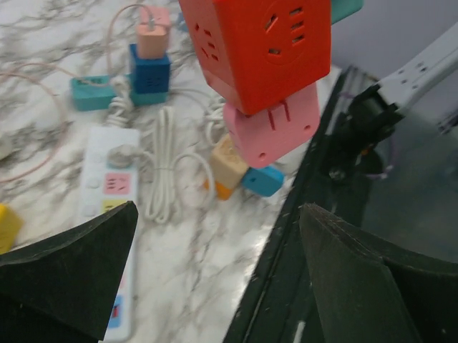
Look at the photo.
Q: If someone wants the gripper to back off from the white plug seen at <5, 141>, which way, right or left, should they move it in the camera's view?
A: right
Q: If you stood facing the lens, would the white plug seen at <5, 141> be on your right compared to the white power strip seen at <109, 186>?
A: yes
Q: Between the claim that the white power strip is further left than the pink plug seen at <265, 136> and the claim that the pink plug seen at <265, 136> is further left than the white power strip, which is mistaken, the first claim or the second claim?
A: the second claim
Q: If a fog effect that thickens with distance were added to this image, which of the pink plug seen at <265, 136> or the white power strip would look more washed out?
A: the white power strip
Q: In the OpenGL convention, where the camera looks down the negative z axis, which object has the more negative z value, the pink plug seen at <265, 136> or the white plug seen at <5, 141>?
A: the white plug
